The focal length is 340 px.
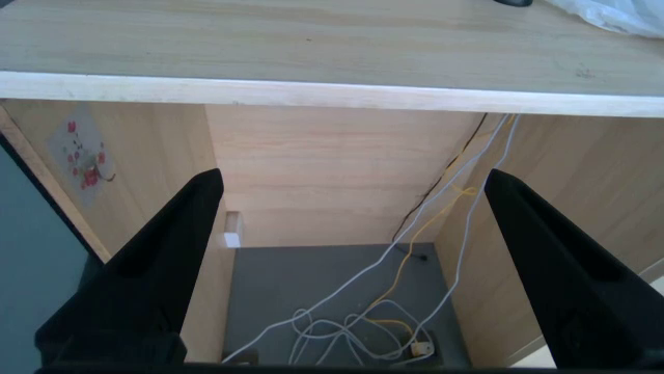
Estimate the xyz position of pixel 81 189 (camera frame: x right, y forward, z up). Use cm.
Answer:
(-26.4, 35.1, 0.9)

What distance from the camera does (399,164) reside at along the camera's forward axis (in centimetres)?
103.5

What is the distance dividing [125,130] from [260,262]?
871mm

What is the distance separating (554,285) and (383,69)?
0.652 feet

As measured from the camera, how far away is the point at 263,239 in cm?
124.4

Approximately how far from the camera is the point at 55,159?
0.313 meters

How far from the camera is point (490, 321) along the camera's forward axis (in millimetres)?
1019

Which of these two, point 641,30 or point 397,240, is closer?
point 641,30

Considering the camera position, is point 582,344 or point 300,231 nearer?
point 582,344

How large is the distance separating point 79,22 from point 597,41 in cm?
46.6

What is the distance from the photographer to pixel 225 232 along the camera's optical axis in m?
1.065

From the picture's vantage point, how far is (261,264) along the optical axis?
49.03 inches

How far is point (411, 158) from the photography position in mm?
1020

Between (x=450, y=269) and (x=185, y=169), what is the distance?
95.2 centimetres

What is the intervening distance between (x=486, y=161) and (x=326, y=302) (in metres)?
0.682

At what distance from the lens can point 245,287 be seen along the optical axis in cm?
118.8

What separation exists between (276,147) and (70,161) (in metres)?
0.619

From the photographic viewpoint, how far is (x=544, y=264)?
9.8cm

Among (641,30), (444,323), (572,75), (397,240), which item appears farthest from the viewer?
(397,240)

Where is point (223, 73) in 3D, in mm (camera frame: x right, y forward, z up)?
(-75, 226, 82)

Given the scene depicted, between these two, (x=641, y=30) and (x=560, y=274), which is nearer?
(x=560, y=274)

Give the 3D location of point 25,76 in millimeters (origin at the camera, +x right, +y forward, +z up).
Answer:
(-192, 209, 75)

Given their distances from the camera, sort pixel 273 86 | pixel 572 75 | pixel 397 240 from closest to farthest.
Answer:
pixel 273 86
pixel 572 75
pixel 397 240
